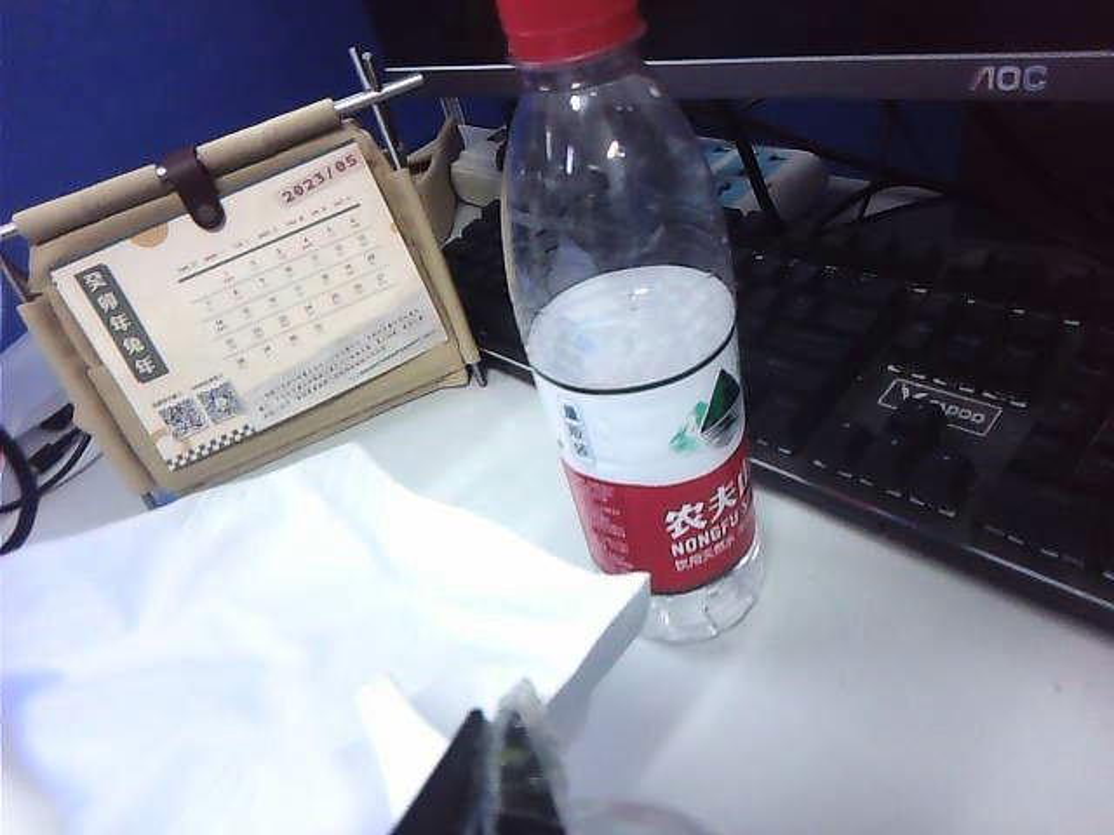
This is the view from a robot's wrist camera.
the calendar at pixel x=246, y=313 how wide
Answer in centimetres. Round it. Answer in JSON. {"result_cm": 20}
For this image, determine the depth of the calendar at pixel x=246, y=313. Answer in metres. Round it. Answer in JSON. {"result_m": 0.41}
